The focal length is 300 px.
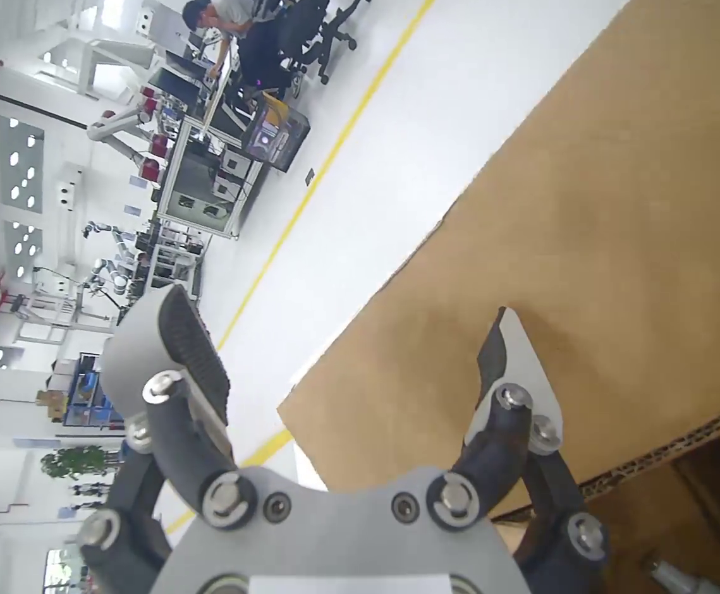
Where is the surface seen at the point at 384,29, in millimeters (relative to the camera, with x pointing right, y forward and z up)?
(157, 1862, 1724)

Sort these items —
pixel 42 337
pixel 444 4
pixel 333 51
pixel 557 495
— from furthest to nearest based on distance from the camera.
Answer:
pixel 42 337 > pixel 333 51 > pixel 444 4 > pixel 557 495

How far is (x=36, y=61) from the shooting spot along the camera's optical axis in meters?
3.533

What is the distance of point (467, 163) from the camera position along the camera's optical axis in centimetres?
116.4

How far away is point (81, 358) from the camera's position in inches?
159.68

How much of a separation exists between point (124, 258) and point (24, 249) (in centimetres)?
247.4

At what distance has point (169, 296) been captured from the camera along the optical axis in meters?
0.093

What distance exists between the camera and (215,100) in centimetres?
220.9

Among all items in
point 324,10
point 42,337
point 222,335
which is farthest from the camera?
point 42,337

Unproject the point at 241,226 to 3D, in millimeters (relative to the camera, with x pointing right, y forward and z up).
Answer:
(-1333, 3329, 795)

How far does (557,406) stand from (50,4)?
604.4 centimetres

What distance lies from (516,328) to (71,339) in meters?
5.958

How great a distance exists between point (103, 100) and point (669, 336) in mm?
6252

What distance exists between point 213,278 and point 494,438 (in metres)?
4.243

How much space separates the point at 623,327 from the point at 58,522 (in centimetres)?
699.2

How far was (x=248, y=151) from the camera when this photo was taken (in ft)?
8.074

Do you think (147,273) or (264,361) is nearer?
(264,361)

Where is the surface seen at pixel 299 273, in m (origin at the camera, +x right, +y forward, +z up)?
(-0.409, 2.027, 0.160)

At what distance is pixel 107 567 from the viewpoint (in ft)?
0.181

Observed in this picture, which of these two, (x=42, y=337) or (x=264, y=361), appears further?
(x=42, y=337)

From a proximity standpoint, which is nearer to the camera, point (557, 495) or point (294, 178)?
point (557, 495)

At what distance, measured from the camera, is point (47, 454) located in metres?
3.928

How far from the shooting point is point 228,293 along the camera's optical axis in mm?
3195
